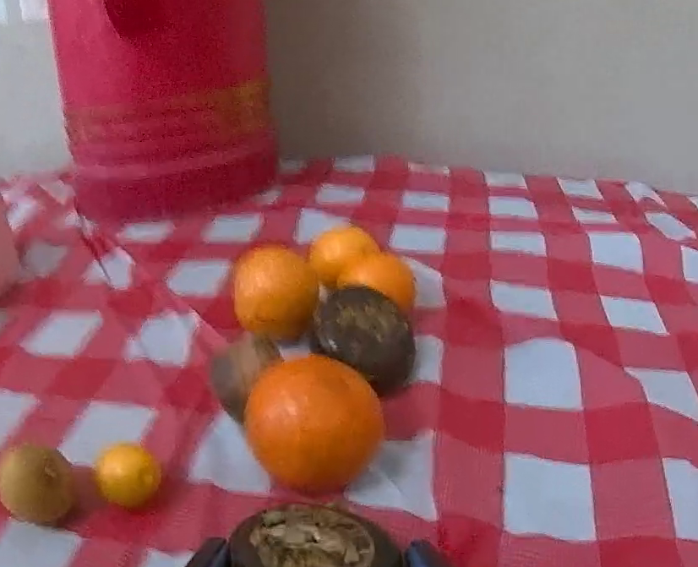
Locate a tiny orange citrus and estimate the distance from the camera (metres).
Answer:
(127, 476), 0.171 metres

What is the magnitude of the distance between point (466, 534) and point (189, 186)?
0.283 meters

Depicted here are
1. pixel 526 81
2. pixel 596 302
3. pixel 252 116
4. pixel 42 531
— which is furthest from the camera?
pixel 526 81

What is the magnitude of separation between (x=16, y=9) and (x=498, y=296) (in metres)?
0.488

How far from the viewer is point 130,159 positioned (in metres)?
0.367

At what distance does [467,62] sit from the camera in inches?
17.83

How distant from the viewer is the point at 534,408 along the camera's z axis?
0.716 feet

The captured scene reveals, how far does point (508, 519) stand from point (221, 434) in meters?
0.100

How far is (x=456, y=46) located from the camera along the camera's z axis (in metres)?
0.449

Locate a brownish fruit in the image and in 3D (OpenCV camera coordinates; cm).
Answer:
(243, 368), at (-3.4, 2.8, 20.3)

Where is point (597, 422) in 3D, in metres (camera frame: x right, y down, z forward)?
(0.089, 0.047, 0.209)

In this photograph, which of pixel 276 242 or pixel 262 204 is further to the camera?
pixel 262 204

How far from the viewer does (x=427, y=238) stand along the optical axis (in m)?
0.350

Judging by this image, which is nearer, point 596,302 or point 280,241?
point 596,302

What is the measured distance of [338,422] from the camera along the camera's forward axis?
0.173m

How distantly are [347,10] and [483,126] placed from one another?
136mm

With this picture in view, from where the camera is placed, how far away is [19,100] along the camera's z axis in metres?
0.518

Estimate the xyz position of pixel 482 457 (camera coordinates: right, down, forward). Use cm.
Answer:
(4.4, 5.6, 19.7)

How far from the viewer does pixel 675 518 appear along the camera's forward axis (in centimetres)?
16.4
